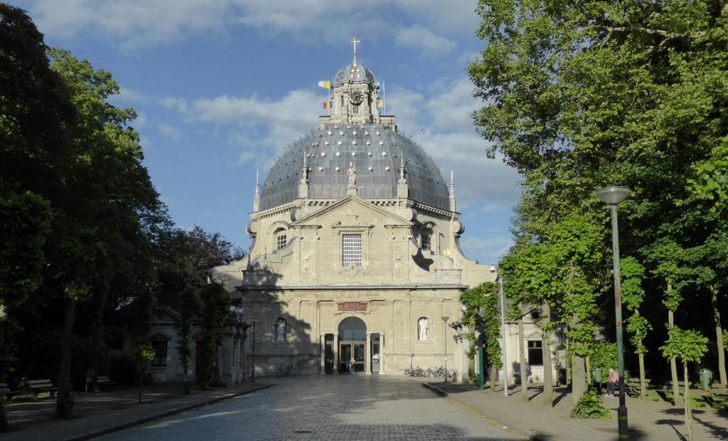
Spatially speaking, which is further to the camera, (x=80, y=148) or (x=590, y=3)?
(x=80, y=148)

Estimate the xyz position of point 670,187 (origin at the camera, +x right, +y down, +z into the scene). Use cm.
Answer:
(1209, -131, 3098)

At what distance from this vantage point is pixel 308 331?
75438 mm

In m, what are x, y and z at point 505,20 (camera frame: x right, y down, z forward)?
(6.23, -8.81, 34.66)

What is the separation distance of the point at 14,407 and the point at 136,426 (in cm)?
996

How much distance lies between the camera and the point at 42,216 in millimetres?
20766

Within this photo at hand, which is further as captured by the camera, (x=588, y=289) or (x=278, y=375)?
(x=278, y=375)

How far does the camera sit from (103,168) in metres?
40.8

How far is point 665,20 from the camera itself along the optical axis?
96.9 ft

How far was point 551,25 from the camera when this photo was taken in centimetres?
3253

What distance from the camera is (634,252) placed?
35062 millimetres

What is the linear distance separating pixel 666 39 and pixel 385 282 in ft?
158

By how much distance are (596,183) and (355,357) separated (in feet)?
160

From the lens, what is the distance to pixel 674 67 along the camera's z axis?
30828 mm

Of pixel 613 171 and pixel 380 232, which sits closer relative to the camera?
pixel 613 171

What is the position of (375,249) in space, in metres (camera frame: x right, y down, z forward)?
(1.16, 2.85, 77.56)

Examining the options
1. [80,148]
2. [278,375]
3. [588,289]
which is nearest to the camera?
[588,289]

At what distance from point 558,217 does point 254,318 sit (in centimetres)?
4734

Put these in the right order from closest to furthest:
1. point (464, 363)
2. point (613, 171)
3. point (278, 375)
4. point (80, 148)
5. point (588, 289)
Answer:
point (588, 289) → point (613, 171) → point (80, 148) → point (464, 363) → point (278, 375)

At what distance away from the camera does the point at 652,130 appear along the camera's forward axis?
29.5m

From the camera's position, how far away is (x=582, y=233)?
25.8m

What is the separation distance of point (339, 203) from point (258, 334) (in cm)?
1507

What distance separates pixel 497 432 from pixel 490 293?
85.1 feet
